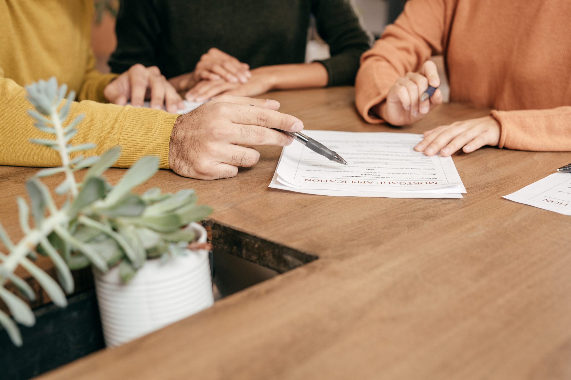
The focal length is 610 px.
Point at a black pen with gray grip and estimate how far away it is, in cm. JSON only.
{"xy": [315, 146], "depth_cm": 72.1}
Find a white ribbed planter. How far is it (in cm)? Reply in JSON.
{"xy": [154, 294], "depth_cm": 47.7}
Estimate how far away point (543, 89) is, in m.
1.014
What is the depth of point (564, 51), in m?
0.972
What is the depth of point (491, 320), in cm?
46.8
